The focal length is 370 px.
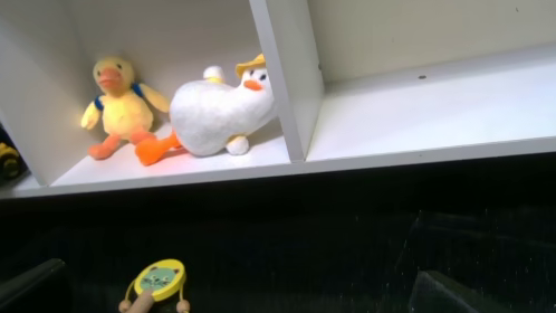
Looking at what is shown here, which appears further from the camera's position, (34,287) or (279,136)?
(279,136)

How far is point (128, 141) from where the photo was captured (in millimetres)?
464

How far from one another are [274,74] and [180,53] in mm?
231

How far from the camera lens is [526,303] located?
259mm

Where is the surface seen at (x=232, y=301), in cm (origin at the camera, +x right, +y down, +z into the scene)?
(-4.0, 12.5, 31.3)

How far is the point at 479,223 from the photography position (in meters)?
0.33

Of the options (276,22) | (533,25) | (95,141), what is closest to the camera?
(276,22)

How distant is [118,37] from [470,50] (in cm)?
43.9

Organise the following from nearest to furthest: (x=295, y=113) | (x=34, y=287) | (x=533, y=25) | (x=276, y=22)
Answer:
(x=34, y=287)
(x=276, y=22)
(x=295, y=113)
(x=533, y=25)

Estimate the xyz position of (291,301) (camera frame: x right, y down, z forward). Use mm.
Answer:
(11, 118, 300)

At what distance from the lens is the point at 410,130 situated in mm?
328

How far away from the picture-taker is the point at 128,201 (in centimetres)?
52.3

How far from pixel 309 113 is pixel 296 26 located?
86mm

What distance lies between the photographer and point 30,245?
1.590 feet

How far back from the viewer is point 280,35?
0.978 feet

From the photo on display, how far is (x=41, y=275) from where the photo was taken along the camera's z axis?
7.9 centimetres

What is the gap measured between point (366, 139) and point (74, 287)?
0.34 meters

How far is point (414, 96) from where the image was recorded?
1.273 ft

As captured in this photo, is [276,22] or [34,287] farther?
[276,22]

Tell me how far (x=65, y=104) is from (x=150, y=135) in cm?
12.6

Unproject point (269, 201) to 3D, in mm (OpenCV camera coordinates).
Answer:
(-11, 53, 434)

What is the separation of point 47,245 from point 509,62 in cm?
60.4

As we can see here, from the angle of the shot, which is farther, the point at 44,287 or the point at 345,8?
the point at 345,8
